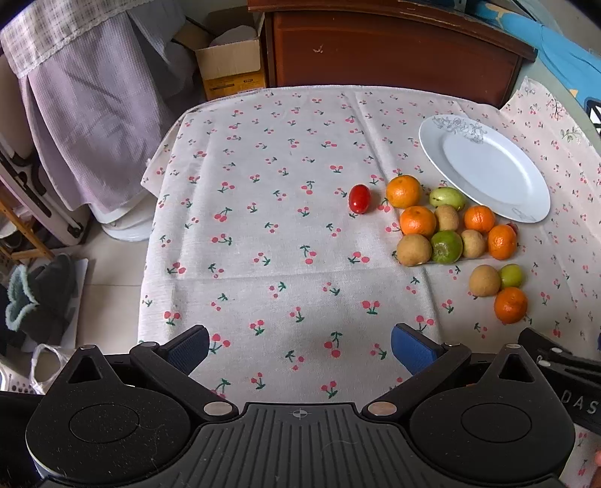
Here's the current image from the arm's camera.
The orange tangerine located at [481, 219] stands 26 millimetres high.
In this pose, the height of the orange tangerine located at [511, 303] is 27 millimetres.
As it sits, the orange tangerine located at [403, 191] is 26 millimetres tall.
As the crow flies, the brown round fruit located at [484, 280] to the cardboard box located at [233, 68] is 541 millimetres.
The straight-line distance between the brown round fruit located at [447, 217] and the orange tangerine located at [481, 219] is 38 millimetres.
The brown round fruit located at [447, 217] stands 21 millimetres high.
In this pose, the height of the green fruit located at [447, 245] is 25 millimetres.
